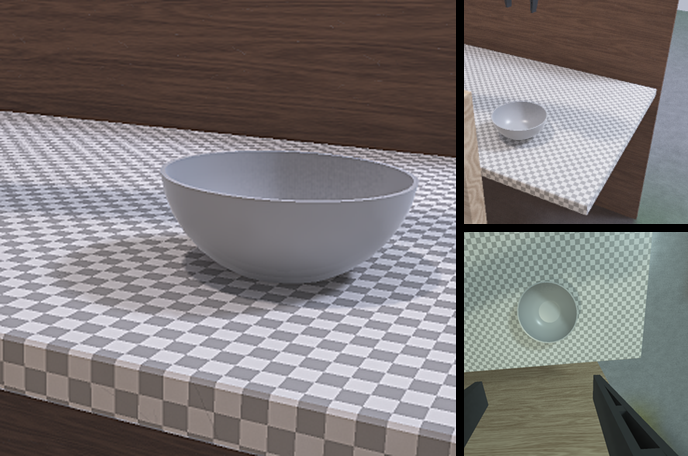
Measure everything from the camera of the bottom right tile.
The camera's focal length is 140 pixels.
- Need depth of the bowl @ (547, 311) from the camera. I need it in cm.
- Approx. 40.8 cm
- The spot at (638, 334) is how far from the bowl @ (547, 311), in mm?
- Approx. 287 mm
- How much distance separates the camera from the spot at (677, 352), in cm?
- Approx. 131.7 cm
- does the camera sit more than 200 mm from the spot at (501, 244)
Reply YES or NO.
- YES
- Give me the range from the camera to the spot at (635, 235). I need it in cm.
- Approx. 37.5 cm
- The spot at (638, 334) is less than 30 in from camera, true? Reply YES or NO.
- YES
